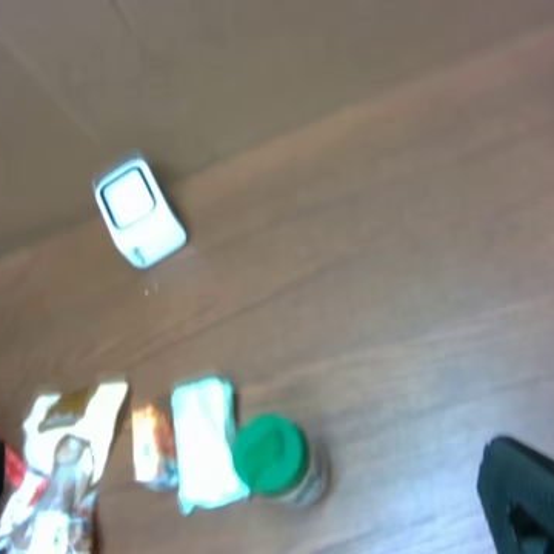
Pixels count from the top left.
- the green lid near (x=270, y=440) separation from fingertips: 35 cm
